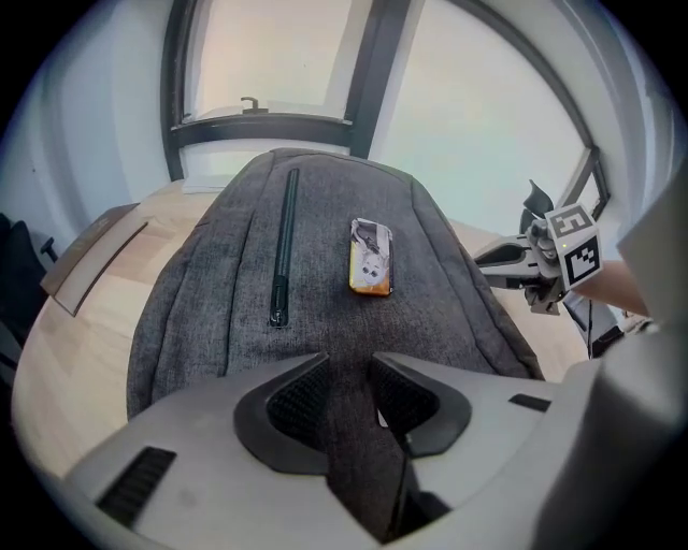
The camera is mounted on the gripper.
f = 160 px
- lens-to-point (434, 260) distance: 169 mm
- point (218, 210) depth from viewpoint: 132 mm
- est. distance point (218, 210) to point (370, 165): 194 mm
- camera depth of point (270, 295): 114 mm
